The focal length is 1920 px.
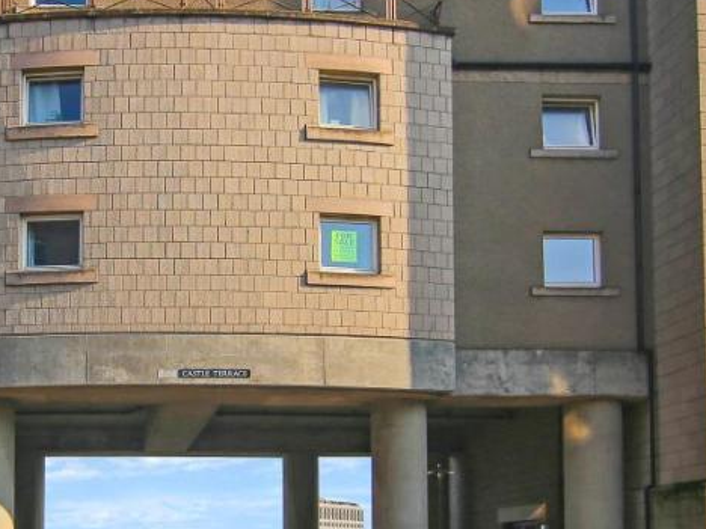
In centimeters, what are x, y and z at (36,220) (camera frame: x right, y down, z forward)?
(-551, -76, 3327)

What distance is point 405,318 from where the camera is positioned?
3400 cm

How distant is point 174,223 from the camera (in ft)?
108

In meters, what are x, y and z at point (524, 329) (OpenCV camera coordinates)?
(3.05, 1.16, 35.26)

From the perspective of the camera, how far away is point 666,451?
34415 millimetres

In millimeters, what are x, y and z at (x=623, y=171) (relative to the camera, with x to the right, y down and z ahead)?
(4891, -1711, 35760)

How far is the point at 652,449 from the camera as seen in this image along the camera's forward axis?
3493cm

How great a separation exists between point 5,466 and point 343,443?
42.6ft

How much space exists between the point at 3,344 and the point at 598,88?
38.8 ft

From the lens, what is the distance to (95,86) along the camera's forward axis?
33291 millimetres

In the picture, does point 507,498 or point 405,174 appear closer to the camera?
point 405,174

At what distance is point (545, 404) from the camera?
36.9m

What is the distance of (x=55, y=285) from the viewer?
108 ft

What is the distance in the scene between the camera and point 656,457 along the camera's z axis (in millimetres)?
34786

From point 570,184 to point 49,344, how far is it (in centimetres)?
1001

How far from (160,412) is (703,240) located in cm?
1122

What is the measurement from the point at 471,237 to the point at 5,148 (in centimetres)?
856

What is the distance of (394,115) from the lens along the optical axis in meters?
34.4

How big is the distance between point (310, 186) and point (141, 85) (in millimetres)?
3421

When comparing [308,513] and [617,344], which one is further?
[308,513]

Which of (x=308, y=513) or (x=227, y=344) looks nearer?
(x=227, y=344)
